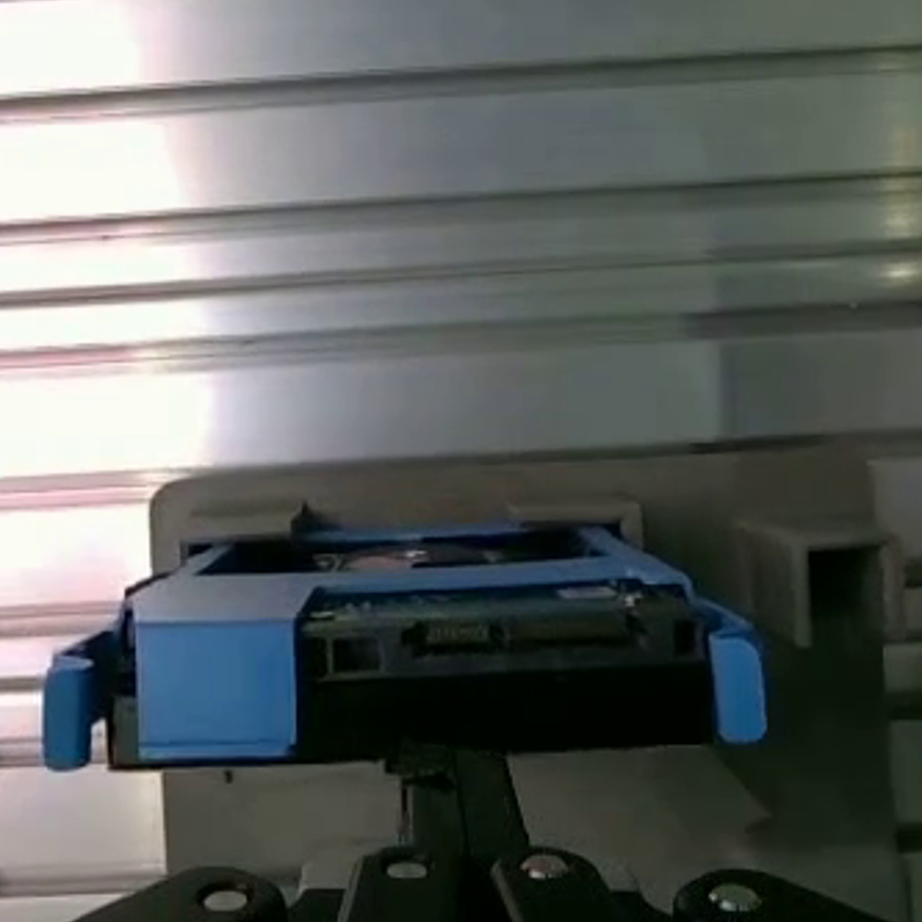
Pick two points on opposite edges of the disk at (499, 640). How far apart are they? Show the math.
Physical span ≈ 11.4 cm
Edge pixels: (62, 652), (757, 634)
Span in the image = √((757 - 62)² + (652 - 634)²) = 695 px
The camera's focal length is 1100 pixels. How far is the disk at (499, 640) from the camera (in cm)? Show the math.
Distance = focal length × physical span / span in the image = 1100 × 11.4 / 695 = 18.0 cm
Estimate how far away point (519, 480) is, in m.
0.331
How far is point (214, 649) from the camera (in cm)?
17.7
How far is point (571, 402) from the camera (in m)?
0.335
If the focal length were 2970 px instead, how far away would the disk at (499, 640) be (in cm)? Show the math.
Distance = focal length × physical span / span in the image = 2970 × 11.4 / 695 = 48.7 cm
